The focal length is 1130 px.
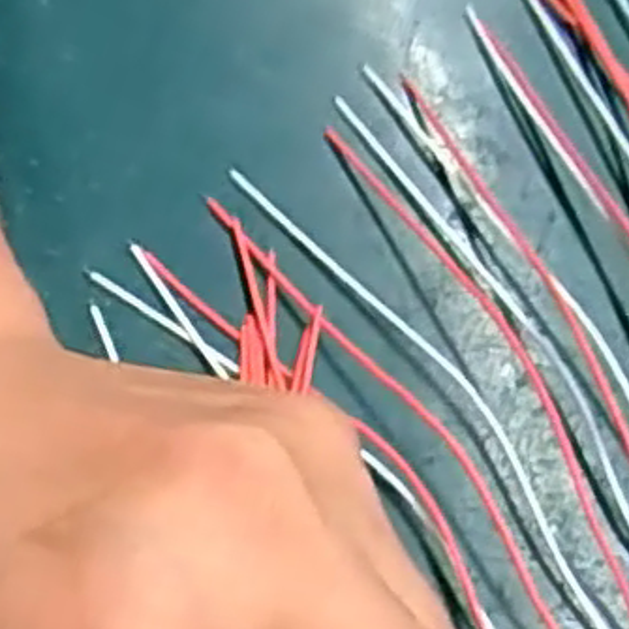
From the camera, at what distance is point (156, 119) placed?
0.845 feet

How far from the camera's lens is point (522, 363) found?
226mm

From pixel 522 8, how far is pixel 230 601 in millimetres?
187

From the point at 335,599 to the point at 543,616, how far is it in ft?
0.259

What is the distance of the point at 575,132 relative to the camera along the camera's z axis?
0.252 m

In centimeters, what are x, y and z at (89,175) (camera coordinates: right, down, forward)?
(-4.9, -2.9, 24.9)

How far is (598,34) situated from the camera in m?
0.262

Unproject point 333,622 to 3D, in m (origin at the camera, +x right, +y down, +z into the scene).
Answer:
(0.002, 0.038, 0.136)

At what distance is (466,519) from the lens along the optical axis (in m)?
0.212

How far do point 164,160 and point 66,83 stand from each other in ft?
0.101

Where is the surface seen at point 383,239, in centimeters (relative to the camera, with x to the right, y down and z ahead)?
(1.5, -1.6, 24.3)

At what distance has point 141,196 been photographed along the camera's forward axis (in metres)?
0.247

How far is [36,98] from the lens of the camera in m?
0.259

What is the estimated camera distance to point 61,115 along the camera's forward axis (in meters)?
0.256

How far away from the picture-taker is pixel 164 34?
26.9cm
